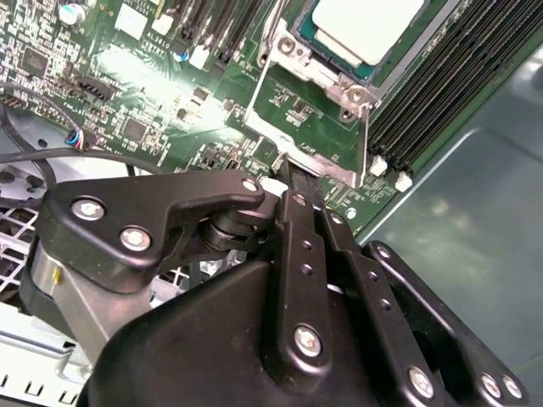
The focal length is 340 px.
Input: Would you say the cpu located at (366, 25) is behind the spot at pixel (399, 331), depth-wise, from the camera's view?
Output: Yes
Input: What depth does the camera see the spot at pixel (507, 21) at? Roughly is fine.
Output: 17 centimeters
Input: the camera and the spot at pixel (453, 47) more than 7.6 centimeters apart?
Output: Yes
